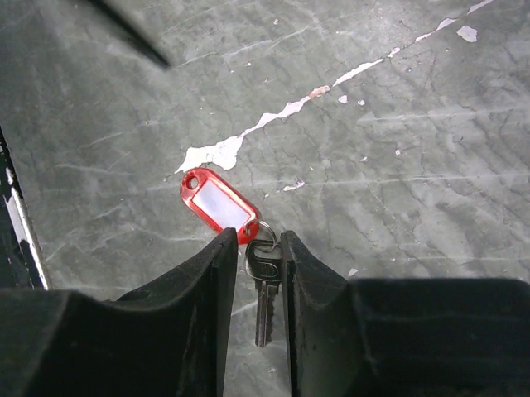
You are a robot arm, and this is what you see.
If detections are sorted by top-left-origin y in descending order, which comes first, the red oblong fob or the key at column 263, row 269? the key
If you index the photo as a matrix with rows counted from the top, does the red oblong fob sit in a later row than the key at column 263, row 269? no
